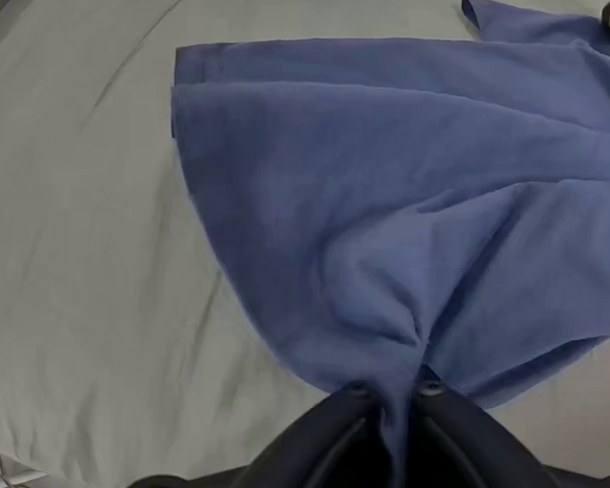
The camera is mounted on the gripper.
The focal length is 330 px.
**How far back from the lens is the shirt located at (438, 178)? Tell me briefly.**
The shirt located at (438, 178) sits about 13.3 cm away.

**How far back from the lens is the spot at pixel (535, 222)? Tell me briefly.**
The spot at pixel (535, 222) sits about 11.6 cm away.

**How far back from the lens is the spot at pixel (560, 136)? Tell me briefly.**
The spot at pixel (560, 136) sits about 12.7 cm away.

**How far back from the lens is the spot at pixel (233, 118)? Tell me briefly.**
The spot at pixel (233, 118) sits about 14.8 cm away.

